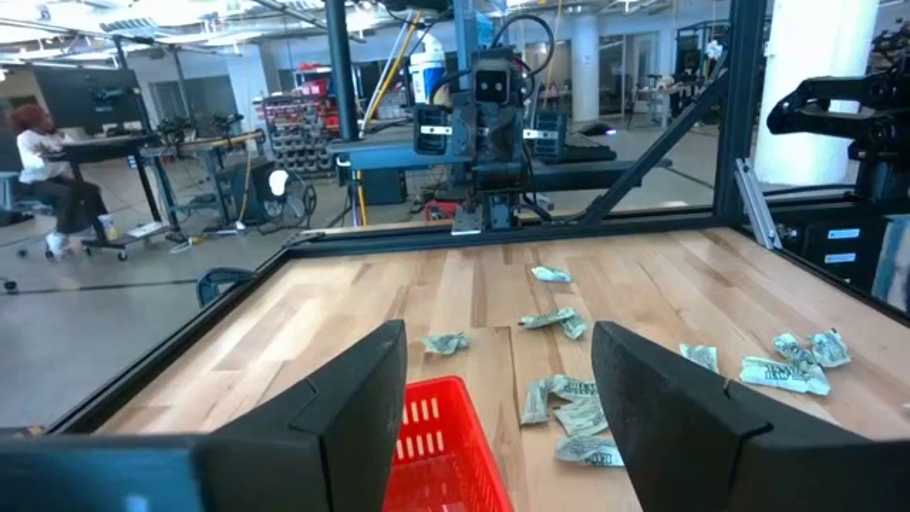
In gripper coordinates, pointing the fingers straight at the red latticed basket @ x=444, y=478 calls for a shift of 0.02 m to the left and 0.15 m down.
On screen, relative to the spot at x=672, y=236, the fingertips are lower.
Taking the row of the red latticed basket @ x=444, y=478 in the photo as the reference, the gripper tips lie above it.
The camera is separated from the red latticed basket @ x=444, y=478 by 0.27 m.
